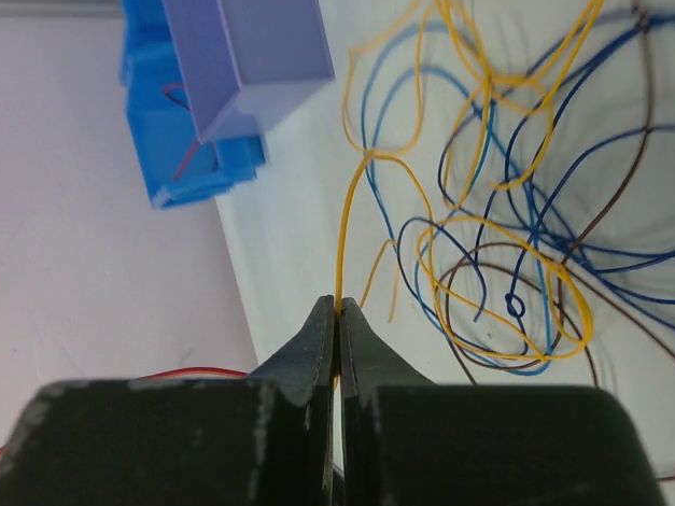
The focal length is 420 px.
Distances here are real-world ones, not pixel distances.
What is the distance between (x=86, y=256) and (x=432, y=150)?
2.091 ft

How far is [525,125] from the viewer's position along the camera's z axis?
19.2 centimetres

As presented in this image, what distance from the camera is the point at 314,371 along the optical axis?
8.2cm

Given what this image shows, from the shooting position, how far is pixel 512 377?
0.786 ft

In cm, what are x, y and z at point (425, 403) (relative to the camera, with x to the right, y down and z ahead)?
(0.7, 1.2, 3.3)

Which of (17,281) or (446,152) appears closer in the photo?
(446,152)

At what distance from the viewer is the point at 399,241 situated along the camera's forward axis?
0.302 meters

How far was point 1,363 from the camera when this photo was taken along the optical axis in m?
0.633

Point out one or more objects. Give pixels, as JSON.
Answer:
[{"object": "yellow wire", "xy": [340, 244]}]

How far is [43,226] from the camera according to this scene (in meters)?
0.654

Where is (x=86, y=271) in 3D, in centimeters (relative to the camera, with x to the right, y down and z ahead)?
(-40.8, 3.1, 68.3)

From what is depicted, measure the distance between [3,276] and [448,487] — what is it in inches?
31.07

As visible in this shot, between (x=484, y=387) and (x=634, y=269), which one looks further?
(x=634, y=269)

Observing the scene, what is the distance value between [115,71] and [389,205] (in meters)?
0.622

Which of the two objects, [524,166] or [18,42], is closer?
[524,166]

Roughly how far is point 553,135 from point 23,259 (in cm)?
74.0

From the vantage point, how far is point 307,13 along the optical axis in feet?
1.022

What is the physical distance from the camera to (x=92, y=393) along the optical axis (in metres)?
0.034
